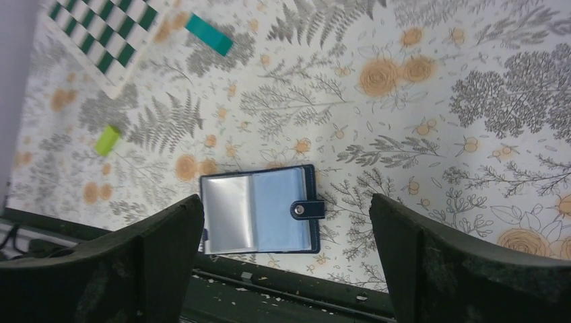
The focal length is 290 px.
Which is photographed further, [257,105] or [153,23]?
[153,23]

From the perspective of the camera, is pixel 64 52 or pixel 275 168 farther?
pixel 64 52

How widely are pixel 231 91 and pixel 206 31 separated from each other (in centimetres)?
9.9

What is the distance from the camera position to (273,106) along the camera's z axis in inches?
14.98

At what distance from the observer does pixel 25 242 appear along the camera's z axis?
21.98 inches

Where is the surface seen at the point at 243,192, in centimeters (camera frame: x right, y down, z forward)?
(-5.7, 3.5, 36.9)

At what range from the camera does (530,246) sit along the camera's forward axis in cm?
26.2

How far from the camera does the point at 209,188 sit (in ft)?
1.227

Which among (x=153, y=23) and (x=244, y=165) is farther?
(x=153, y=23)

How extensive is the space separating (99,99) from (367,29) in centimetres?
47.2

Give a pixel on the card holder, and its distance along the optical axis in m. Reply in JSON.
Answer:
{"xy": [259, 209], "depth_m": 0.357}

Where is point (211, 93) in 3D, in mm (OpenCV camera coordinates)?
(-111, -103, 422)

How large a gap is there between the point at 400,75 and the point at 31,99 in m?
0.727

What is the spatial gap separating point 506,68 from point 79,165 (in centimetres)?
65.0

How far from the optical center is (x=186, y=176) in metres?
0.424

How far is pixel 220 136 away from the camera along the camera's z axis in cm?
40.9

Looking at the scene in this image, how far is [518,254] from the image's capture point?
0.237 ft

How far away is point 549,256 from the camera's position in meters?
0.256
